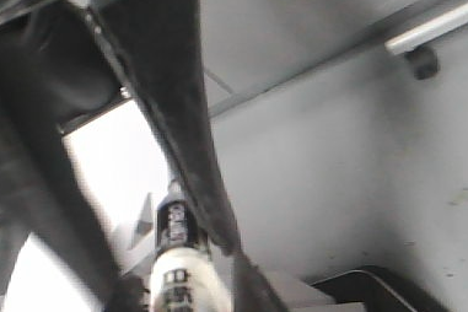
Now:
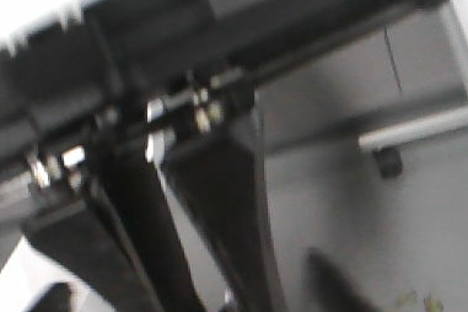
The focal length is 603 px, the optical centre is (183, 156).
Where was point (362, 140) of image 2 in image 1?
[392, 44]
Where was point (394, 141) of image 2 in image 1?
[426, 38]
